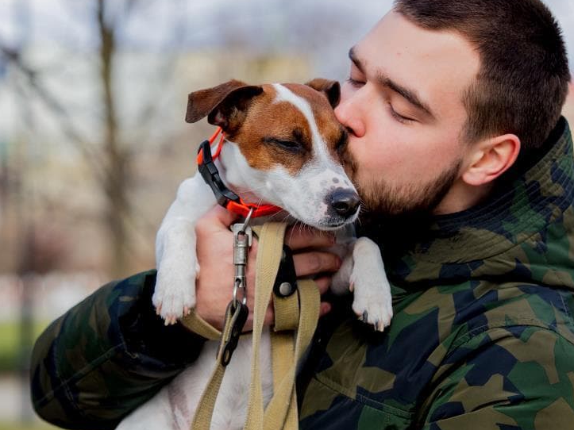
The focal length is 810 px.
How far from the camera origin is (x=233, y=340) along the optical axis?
236 cm

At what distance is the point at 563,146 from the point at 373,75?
0.61 m

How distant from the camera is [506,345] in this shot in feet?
6.59

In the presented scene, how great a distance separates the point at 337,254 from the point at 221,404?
2.11 ft

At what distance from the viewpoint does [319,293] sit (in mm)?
2534

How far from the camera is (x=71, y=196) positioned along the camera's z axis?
9326 millimetres

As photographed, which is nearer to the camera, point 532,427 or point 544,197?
point 532,427

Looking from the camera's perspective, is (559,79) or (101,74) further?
(101,74)

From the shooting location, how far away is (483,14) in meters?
2.41

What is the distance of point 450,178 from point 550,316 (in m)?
0.60

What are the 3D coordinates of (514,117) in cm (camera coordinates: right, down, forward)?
(70, -30, 248)

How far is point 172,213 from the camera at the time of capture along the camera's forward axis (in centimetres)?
298

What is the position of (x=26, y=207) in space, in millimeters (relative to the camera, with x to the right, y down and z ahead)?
(-3443, -102, 10953)

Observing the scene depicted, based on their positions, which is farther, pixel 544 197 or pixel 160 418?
pixel 160 418

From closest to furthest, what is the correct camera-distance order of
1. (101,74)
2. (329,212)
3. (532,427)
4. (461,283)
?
(532,427) < (461,283) < (329,212) < (101,74)

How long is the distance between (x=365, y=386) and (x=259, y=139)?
1.27 m

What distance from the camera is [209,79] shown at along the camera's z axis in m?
9.68

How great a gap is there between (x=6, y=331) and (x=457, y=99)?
20.9 metres

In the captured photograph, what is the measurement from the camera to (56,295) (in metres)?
24.6

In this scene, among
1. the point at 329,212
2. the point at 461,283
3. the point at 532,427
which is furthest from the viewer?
the point at 329,212

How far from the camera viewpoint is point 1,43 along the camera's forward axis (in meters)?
6.07

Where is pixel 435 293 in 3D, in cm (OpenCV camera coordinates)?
(42, 23, 231)

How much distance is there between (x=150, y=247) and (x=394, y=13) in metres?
6.28
